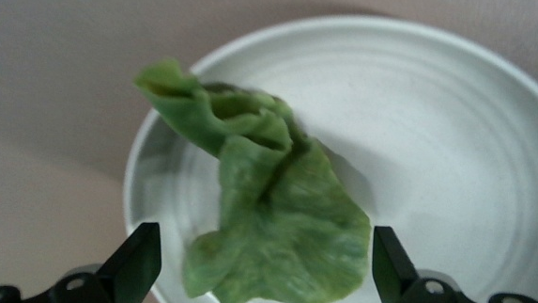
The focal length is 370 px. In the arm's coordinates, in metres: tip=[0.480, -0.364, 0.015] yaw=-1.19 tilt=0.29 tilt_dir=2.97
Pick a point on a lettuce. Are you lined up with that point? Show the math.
Lettuce: pixel (269, 223)
Where the gripper would land: (267, 243)
Error right in the picture ~ 0.002 m
Error up in the picture ~ 0.016 m
Picture right, in the arm's axes = (cos(yaw), sin(yaw)) = (cos(-1.19), sin(-1.19)) = (0.372, -0.928)
Picture up, in the arm's axes = (-sin(yaw), cos(yaw)) = (0.928, 0.372)
Move = error right * picture right + error up * picture up = 0.002 * (0.372, -0.928) + 0.016 * (0.928, 0.372) = (0.016, 0.004) m
Target = tip + move = (0.480, -0.364) + (0.016, 0.004) = (0.496, -0.360) m
Distance to move = sqrt(0.016**2 + 0.004**2) = 0.016 m
Lined up (within 0.02 m)? 0.016 < 0.02, so yes
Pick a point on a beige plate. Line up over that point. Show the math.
Beige plate: pixel (456, 120)
Where the gripper would land: (267, 243)
Error right in the picture ~ 0.075 m
Error up in the picture ~ 0.059 m
Picture right, in the arm's axes = (cos(yaw), sin(yaw)) = (cos(-1.19), sin(-1.19)) = (0.372, -0.928)
Picture up, in the arm's axes = (-sin(yaw), cos(yaw)) = (0.928, 0.372)
Move = error right * picture right + error up * picture up = 0.075 * (0.372, -0.928) + 0.059 * (0.928, 0.372) = (0.083, -0.048) m
Target = tip + move = (0.480, -0.364) + (0.083, -0.048) = (0.563, -0.412) m
Distance to move = sqrt(0.083**2 + (-0.048)**2) = 0.096 m
Lined up already (within 0.02 m)? 0.096 >= 0.02, so no
